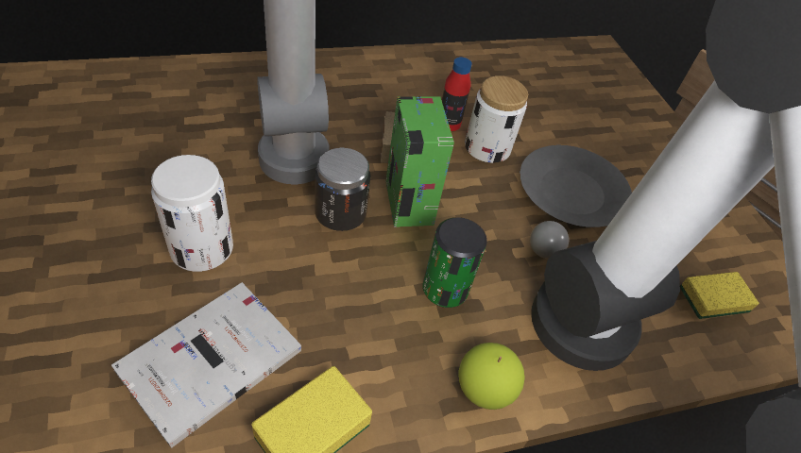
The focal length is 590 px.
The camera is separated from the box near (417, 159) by 796 mm.
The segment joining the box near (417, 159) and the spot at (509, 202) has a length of 232 mm.
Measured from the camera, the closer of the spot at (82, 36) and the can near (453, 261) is the can near (453, 261).
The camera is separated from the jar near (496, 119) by 940 mm.
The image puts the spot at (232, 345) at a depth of 727 mm.
